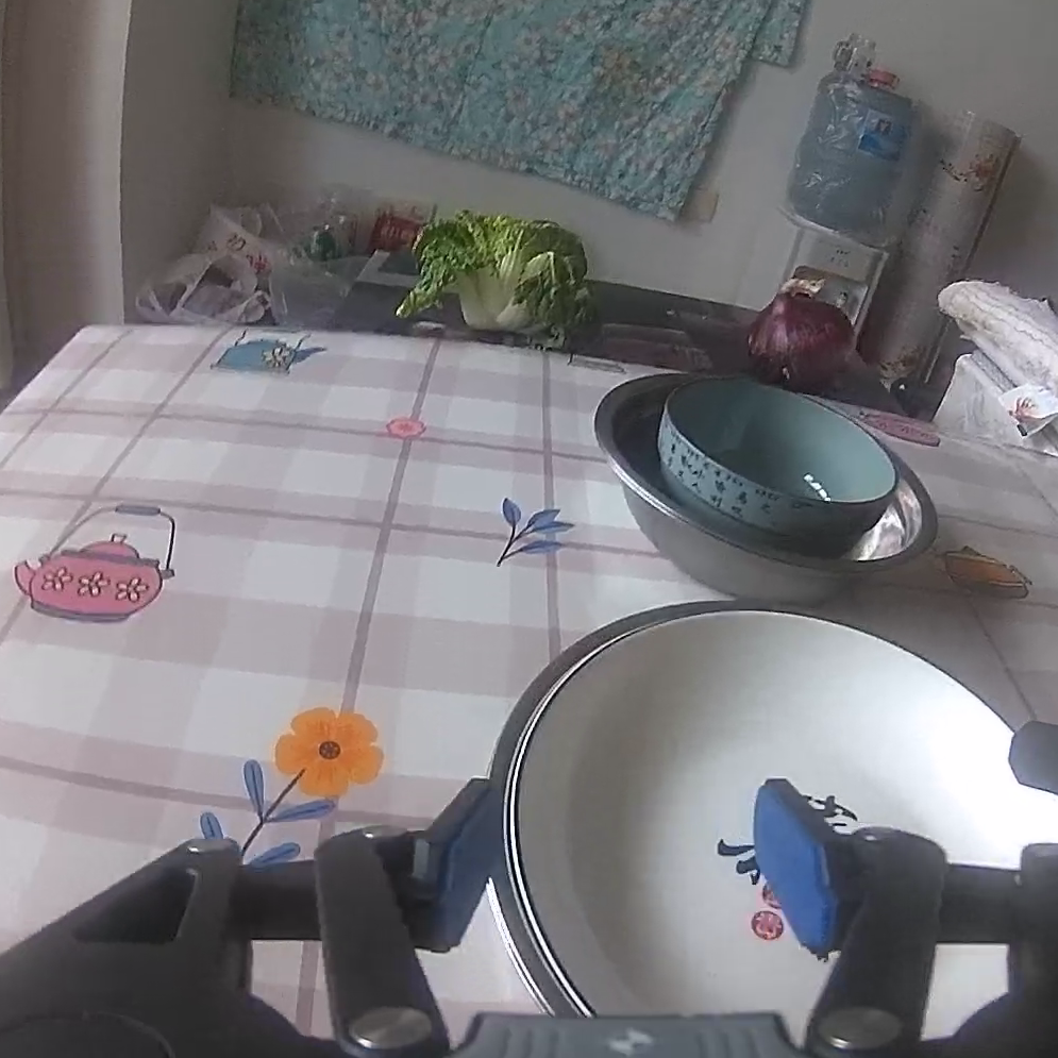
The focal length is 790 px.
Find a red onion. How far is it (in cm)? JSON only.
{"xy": [800, 339], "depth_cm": 66.0}
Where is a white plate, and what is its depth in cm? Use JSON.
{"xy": [640, 767], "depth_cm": 25.7}
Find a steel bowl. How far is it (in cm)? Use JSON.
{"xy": [717, 551], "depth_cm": 33.0}
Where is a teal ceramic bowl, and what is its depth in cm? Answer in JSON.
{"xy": [770, 459], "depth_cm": 40.6}
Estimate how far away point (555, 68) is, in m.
1.64
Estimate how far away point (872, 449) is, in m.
0.38
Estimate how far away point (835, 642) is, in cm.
28.9
